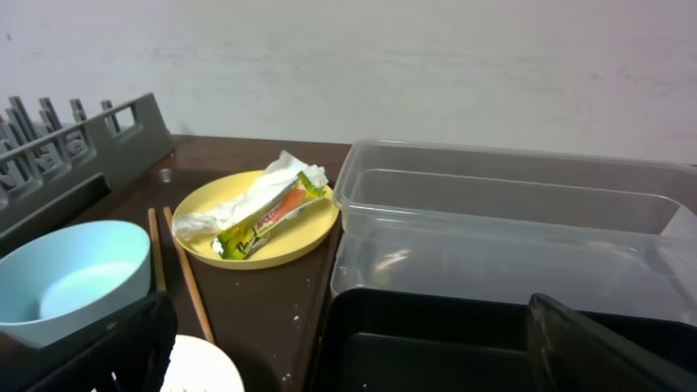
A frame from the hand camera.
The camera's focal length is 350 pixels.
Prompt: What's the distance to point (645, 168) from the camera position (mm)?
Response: 348 millimeters

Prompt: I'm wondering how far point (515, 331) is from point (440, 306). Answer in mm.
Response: 60 millimeters

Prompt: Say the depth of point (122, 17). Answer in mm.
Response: 571 millimeters

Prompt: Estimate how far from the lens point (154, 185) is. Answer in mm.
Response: 485 millimeters

